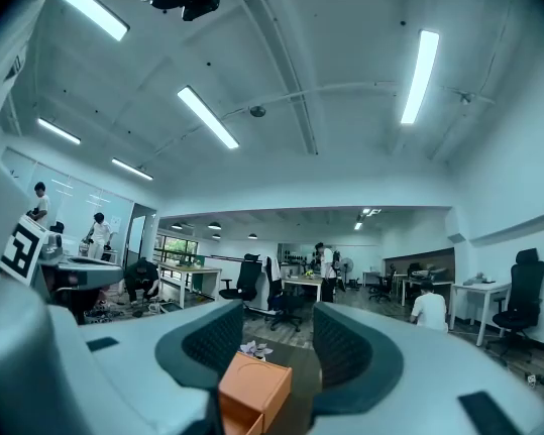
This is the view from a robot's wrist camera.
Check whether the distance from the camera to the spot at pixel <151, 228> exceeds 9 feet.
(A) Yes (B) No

A

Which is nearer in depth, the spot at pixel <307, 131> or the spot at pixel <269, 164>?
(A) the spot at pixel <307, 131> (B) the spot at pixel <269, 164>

A

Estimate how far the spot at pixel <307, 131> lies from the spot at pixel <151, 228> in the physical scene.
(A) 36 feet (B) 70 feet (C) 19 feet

C

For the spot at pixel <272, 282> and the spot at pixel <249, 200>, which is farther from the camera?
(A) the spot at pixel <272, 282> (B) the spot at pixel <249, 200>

B

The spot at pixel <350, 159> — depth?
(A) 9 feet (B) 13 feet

A

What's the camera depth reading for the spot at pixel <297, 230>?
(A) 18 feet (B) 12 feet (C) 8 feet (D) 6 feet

A

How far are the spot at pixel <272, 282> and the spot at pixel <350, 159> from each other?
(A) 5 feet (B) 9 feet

B

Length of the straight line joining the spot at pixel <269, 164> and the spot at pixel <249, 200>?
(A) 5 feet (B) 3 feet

B

